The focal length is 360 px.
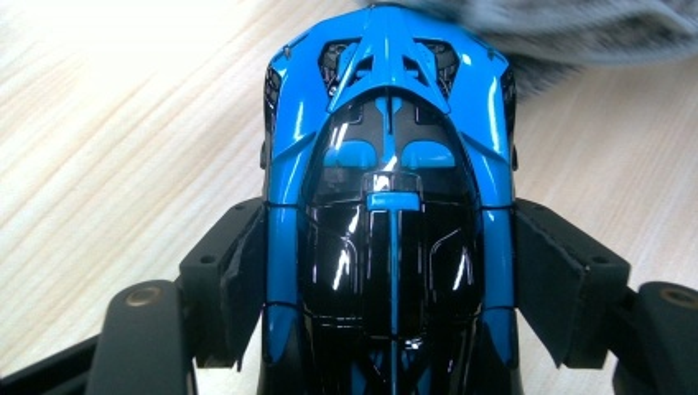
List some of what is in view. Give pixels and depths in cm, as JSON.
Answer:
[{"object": "toy car", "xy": [386, 190], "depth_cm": 7.7}]

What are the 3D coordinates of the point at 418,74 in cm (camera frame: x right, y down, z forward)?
(1.7, -3.0, 8.7)

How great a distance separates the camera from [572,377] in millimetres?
139

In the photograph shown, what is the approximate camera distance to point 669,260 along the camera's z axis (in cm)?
15.4

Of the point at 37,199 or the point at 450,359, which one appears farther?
the point at 37,199

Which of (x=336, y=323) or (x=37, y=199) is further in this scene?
(x=37, y=199)

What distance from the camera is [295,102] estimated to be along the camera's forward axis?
0.275ft

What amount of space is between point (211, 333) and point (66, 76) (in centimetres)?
17.7

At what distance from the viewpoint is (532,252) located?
7.6 cm

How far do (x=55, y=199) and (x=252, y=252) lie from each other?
13.5 centimetres

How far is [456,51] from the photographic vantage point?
0.286 ft

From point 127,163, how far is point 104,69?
5.3cm

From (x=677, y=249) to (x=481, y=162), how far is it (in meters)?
0.138

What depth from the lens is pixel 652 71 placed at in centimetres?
18.1

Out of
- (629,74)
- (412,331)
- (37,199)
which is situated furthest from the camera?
(629,74)

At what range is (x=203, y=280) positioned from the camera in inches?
2.48

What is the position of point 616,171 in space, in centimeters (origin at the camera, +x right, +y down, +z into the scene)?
(12.4, -1.2, 16.4)

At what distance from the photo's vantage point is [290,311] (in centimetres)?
7.9
